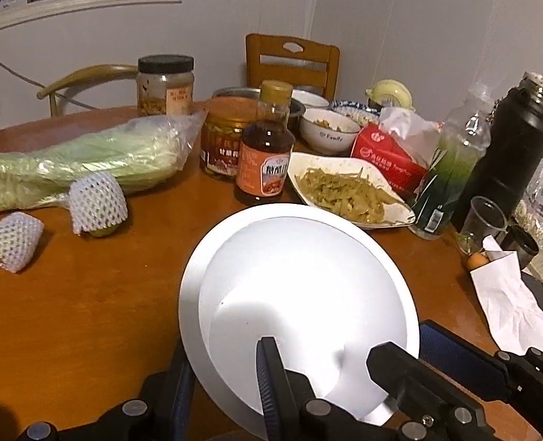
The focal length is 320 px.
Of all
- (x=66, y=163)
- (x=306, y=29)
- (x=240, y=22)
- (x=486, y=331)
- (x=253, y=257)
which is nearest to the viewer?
(x=253, y=257)

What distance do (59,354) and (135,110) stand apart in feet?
1.74

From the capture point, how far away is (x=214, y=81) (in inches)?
52.02

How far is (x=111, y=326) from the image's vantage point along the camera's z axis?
0.23 m

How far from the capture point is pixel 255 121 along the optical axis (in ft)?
1.16

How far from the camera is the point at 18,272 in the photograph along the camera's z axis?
9.59 inches

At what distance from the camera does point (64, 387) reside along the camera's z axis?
0.578 feet

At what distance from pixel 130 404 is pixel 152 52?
1365 millimetres

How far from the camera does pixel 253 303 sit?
159mm

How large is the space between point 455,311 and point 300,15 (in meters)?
1.42

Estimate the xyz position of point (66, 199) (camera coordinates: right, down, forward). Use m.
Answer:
(-0.238, -0.032, 0.319)

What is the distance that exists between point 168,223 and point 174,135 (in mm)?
101

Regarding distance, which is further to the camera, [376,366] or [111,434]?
[376,366]

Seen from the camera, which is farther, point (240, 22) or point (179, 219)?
point (240, 22)

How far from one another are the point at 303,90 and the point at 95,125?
95.8 cm

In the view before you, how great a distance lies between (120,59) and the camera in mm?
1072

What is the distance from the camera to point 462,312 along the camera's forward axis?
326mm

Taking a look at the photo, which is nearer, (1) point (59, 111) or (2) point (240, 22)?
(1) point (59, 111)

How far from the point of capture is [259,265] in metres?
0.16

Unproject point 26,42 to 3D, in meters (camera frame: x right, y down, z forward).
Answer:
(-0.886, -0.740, 0.810)

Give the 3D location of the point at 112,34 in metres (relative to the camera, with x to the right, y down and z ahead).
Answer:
(-0.584, -0.766, 0.990)

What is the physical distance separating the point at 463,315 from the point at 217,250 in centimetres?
33.4

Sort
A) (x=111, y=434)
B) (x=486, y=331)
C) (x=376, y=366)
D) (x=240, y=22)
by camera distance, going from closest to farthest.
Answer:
(x=111, y=434), (x=376, y=366), (x=486, y=331), (x=240, y=22)
